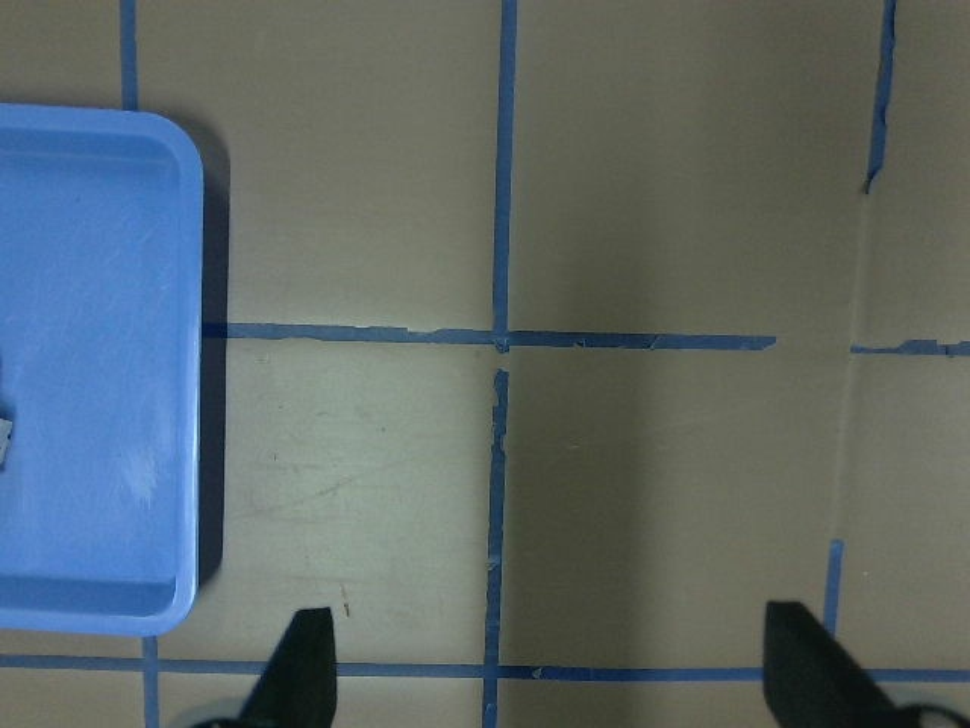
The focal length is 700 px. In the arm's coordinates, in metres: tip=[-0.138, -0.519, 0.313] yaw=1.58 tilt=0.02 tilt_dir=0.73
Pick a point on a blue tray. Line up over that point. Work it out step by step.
Blue tray: pixel (99, 185)
Spot straight below the gripper: (500, 393)
Offset right in the image ≈ -0.257 m
Offset up in the image ≈ 0.137 m
Image right, in the arm's axes = (cos(yaw), sin(yaw)) = (cos(1.58), sin(1.58)) = (-0.009, 1.000)
Image up, in the arm's axes = (-sin(yaw), cos(yaw)) = (-1.000, -0.009)
Move = offset right × image right + offset up × image up = -0.257 × (-0.009, 1.000) + 0.137 × (-1.000, -0.009) = (-0.135, -0.258) m
Goal = tip + move = (-0.138, -0.519) + (-0.135, -0.258) = (-0.273, -0.777) m
Distance to move = √((-0.135)² + (-0.258)²) = 0.291 m
Lined up already (within 0.02 m)? 0.291 ≥ 0.02, so no
